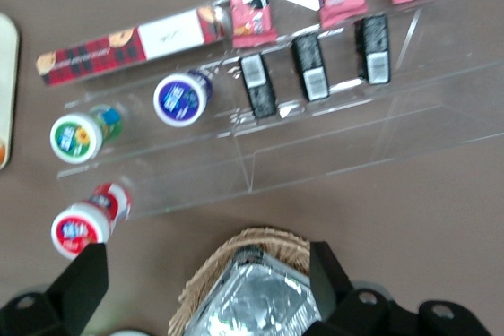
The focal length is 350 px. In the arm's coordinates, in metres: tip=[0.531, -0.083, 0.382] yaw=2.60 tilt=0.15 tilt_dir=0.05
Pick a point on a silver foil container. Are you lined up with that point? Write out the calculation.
Silver foil container: pixel (256, 305)
Spot straight below the gripper: (259, 108)
Offset right in the picture ≈ -0.003 m
Offset up in the picture ≈ -0.300 m
Picture right, in the arm's axes = (cos(yaw), sin(yaw)) = (cos(2.60), sin(2.60)) = (-0.857, 0.516)
Picture up, in the arm's axes = (-sin(yaw), cos(yaw)) = (-0.516, -0.857)
Move = offset right × picture right + offset up × picture up = -0.003 × (-0.857, 0.516) + (-0.300) × (-0.516, -0.857) = (0.157, 0.256) m
Goal = tip + move = (0.531, -0.083) + (0.157, 0.256) = (0.688, 0.173) m
Distance to move = √(0.157² + 0.256²) = 0.300 m
Lined up (within 0.02 m)? 0.300 ≥ 0.02, so no
